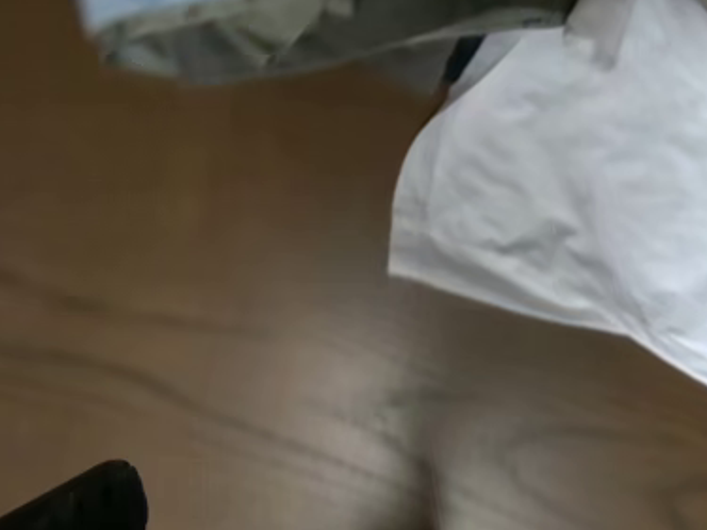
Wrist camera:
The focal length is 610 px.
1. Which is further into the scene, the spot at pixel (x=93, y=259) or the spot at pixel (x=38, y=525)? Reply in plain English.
The farther one is the spot at pixel (x=93, y=259).
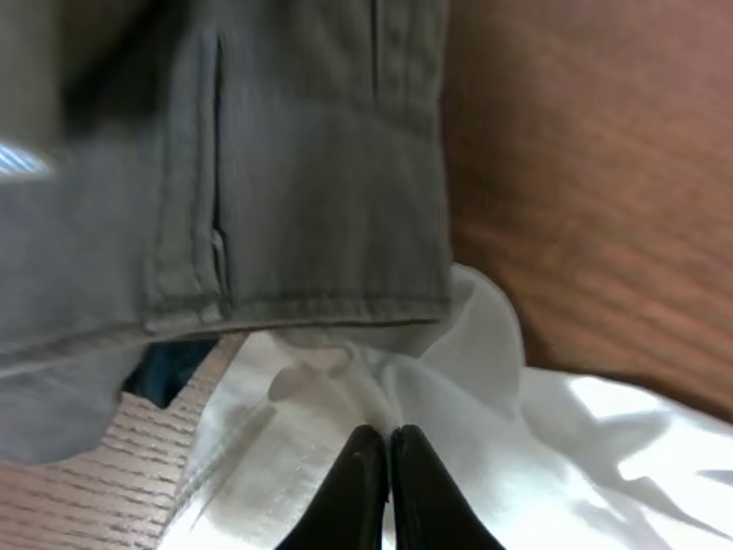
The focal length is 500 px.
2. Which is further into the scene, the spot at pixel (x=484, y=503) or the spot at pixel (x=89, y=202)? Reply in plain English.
The farther one is the spot at pixel (x=484, y=503).
